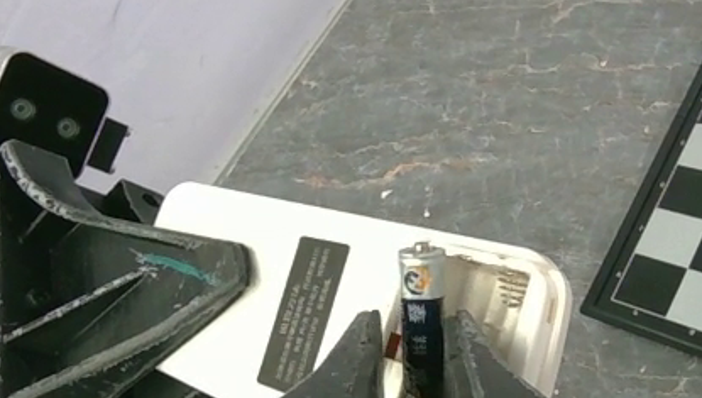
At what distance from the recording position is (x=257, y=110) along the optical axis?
757 millimetres

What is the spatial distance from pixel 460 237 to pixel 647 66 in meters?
0.47

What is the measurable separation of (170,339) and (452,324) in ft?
0.30

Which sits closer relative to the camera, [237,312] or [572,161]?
[237,312]

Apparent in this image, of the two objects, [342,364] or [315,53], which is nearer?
[342,364]

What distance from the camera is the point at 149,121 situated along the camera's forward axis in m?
0.75

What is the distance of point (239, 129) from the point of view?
75.4cm

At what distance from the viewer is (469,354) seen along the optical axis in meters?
0.11

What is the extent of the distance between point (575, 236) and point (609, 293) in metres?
0.07

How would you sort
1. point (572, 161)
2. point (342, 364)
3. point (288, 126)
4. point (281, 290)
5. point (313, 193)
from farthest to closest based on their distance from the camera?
1. point (288, 126)
2. point (313, 193)
3. point (572, 161)
4. point (281, 290)
5. point (342, 364)

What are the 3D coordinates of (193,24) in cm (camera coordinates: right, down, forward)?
(-15.3, -17.2, 75.5)

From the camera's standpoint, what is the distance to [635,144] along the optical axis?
52.1cm

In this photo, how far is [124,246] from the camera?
0.21m

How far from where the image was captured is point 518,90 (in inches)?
23.82

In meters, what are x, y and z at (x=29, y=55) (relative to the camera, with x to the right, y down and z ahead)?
(-0.118, -0.053, 0.286)

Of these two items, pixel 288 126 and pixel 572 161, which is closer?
pixel 572 161

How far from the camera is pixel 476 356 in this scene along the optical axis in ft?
0.37

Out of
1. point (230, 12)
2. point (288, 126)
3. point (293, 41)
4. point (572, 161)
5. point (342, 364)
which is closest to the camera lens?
point (342, 364)

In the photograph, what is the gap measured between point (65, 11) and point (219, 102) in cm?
18.1

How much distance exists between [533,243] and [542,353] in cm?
39.1

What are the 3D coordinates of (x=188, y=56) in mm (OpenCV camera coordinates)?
(-160, -141, 759)

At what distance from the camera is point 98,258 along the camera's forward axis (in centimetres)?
22.1

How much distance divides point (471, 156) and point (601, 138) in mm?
105
